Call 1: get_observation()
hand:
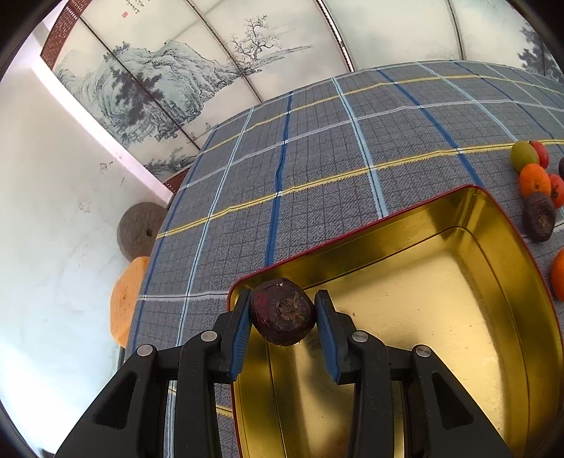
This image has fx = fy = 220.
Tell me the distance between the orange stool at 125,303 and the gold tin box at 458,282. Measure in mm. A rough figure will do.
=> 848 mm
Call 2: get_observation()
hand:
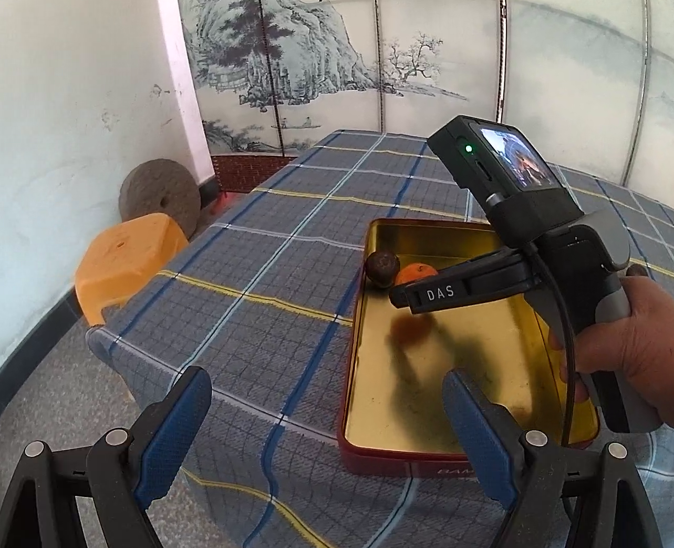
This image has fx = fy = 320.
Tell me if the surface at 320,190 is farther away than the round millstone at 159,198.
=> nope
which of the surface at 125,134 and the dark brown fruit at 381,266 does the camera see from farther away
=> the surface at 125,134
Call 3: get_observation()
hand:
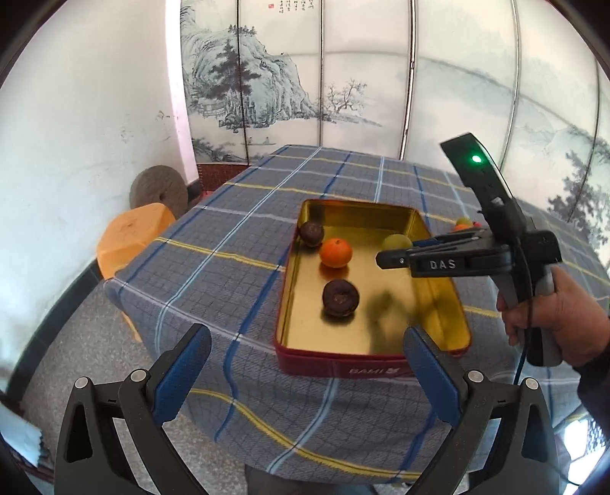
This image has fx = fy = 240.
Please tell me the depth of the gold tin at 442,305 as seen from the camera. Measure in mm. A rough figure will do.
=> 225 mm
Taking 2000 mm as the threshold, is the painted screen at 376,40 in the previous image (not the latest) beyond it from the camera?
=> nope
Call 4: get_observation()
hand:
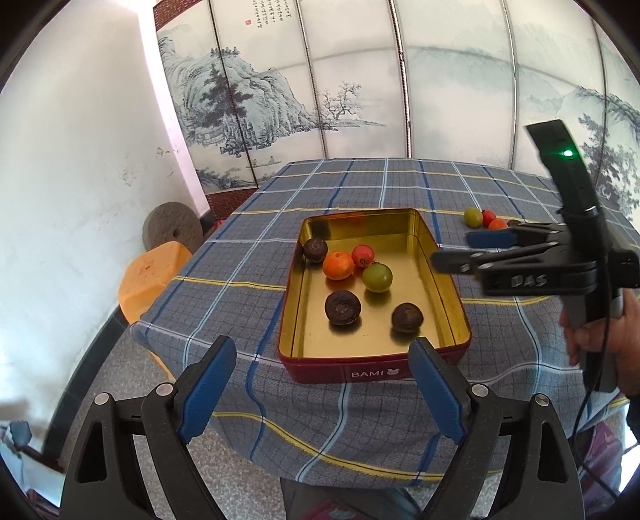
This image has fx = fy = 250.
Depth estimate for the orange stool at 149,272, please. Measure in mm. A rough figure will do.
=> 732 mm
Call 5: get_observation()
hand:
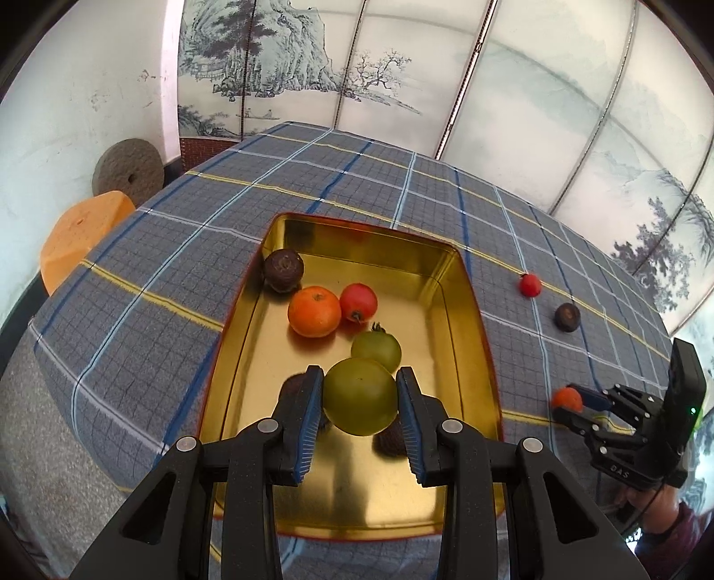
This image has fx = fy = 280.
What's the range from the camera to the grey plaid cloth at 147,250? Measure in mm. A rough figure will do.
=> 234 mm
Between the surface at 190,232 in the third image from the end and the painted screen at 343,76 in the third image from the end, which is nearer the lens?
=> the surface at 190,232 in the third image from the end
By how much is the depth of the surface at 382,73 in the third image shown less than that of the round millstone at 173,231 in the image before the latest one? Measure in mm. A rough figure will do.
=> 669 mm
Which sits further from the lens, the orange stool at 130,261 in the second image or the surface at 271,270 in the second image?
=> the orange stool at 130,261 in the second image
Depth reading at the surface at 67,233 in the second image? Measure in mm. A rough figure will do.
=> 1062 mm
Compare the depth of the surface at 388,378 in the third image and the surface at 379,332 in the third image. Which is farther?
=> the surface at 379,332 in the third image
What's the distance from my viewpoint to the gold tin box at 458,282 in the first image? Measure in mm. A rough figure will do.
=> 108 mm
